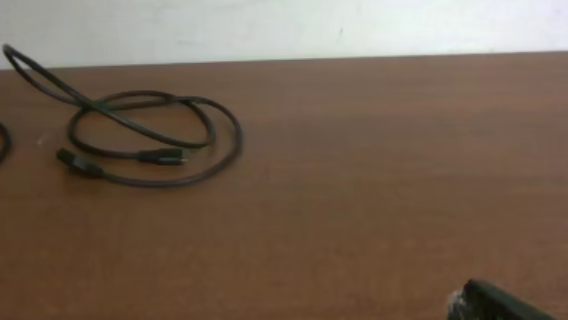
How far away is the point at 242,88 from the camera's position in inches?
21.95

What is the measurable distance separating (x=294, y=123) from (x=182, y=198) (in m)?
0.152

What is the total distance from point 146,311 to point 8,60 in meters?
0.450

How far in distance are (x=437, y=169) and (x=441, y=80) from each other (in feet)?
0.612

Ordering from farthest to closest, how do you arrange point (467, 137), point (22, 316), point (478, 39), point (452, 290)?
point (478, 39) → point (467, 137) → point (452, 290) → point (22, 316)

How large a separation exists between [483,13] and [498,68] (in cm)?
7.1

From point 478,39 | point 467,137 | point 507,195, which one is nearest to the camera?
point 507,195

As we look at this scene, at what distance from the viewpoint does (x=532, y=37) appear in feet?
2.128

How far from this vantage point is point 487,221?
0.384 metres

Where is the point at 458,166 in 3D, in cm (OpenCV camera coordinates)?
(14.6, 0.4, 44.1)

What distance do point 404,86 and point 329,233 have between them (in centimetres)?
26.4

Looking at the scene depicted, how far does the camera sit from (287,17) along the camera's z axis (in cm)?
60.0

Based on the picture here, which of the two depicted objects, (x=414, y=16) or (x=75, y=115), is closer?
(x=75, y=115)

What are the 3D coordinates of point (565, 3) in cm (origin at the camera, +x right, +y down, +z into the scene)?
(33.9, -19.0, 62.8)

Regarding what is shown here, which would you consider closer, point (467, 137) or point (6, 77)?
point (467, 137)

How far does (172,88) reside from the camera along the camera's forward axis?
0.555m

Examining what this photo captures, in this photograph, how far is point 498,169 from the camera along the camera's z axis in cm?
43.9

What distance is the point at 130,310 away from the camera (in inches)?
11.87

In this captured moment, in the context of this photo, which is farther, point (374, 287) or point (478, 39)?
point (478, 39)

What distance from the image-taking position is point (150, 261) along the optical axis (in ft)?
1.101

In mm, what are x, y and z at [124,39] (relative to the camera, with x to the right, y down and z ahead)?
(-198, -150, 593)

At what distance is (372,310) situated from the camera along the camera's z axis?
31.2 cm

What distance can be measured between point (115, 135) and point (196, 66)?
0.176m
